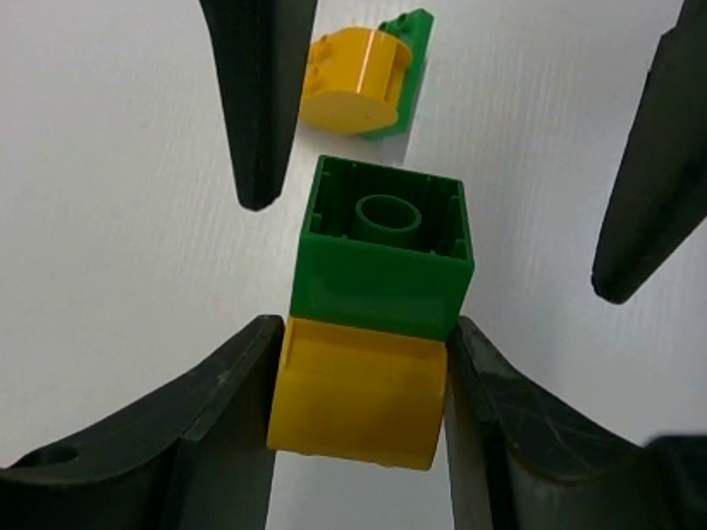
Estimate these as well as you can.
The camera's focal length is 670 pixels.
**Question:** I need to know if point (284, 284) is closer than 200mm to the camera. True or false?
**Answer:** false

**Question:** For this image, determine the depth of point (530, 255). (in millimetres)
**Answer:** roughly 337mm

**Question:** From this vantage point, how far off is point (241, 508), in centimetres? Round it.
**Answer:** roughly 11cm

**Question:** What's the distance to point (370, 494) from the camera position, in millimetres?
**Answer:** roughly 319mm

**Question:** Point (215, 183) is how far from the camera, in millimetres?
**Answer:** roughly 343mm

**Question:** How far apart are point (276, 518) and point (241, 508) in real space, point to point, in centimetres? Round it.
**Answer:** roughly 23cm

